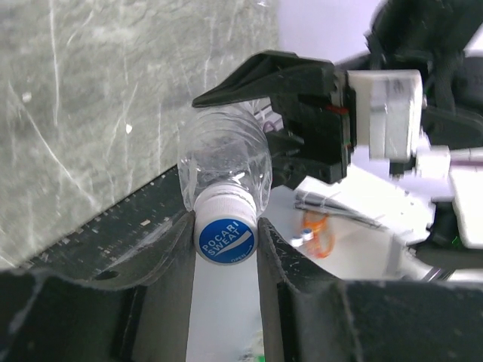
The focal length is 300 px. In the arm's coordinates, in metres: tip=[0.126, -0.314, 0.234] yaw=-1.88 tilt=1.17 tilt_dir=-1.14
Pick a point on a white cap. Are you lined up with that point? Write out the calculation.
White cap: pixel (225, 209)
Going straight down, the gripper lands at: (18, 174)
Error right in the picture ≈ -0.015 m (measured parallel to the ground, though from here the point appears right of the landing spot)
Error up in the picture ≈ 0.010 m (measured parallel to the ground, though from here the point appears below the landing spot)
Picture right, in the arm's axes = (cos(yaw), sin(yaw)) = (cos(-1.88), sin(-1.88)) = (-0.304, -0.953)
Picture up, in the arm's axes = (-sin(yaw), cos(yaw)) = (0.953, -0.304)
Move = error right × picture right + error up × picture up = -0.015 × (-0.304, -0.953) + 0.010 × (0.953, -0.304) = (0.014, 0.011) m
Target = tip + move = (0.126, -0.314) + (0.014, 0.011) = (0.140, -0.303) m
Length of the move = √(0.014² + 0.011²) = 0.018 m
Lined up (within 0.02 m)? 0.018 < 0.02, so yes
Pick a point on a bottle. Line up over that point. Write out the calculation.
Bottle: pixel (223, 154)
Going straight down, the gripper lands at: (18, 174)
Error right in the picture ≈ 0.036 m
Error up in the picture ≈ 0.027 m
Picture right, in the arm's axes = (cos(yaw), sin(yaw)) = (cos(-1.88), sin(-1.88)) = (-0.304, -0.953)
Picture up, in the arm's axes = (-sin(yaw), cos(yaw)) = (0.953, -0.304)
Move = error right × picture right + error up × picture up = 0.036 × (-0.304, -0.953) + 0.027 × (0.953, -0.304) = (0.015, -0.043) m
Target = tip + move = (0.126, -0.314) + (0.015, -0.043) = (0.141, -0.357) m
Length of the move = √(0.015² + (-0.043)²) = 0.046 m
Lined up before the move (within 0.02 m)? 0.046 ≥ 0.02, so no
